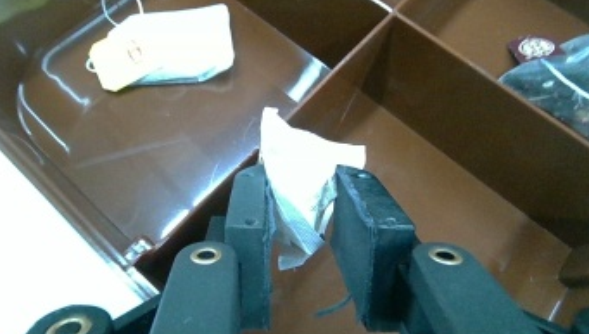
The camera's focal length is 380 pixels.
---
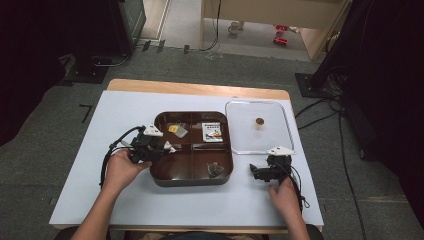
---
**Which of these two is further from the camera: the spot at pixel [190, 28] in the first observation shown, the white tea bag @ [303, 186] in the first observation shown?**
The spot at pixel [190, 28] in the first observation shown

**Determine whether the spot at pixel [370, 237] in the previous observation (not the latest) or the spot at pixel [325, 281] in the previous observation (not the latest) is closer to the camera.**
The spot at pixel [370, 237] in the previous observation (not the latest)

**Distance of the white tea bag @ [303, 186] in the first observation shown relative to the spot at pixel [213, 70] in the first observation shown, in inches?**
3.9 inches

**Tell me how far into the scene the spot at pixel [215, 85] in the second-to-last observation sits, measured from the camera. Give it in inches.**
6.9 inches

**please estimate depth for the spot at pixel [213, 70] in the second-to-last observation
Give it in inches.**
6.8 inches

